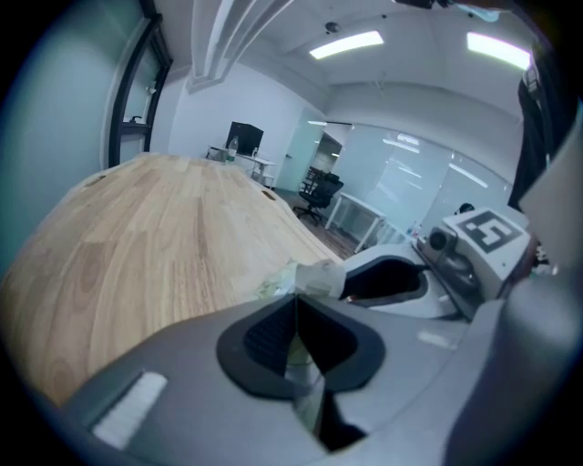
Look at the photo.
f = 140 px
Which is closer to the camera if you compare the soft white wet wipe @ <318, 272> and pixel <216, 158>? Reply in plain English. The soft white wet wipe @ <318, 272> sits closer.
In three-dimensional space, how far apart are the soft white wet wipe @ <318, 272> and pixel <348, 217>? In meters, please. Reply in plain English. That's roughly 3.16 m.
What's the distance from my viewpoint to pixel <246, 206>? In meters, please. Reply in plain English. Maybe 0.43 m.
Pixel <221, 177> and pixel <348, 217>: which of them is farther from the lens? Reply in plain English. Pixel <348, 217>.
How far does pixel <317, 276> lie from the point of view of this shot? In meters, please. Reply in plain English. Somewhere near 0.11 m.
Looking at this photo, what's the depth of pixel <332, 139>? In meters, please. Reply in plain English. About 3.52 m.
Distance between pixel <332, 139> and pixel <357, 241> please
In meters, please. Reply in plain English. Estimated: 2.97 m.
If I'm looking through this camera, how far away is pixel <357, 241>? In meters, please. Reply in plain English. Pixel <357, 241> sits about 2.83 m away.
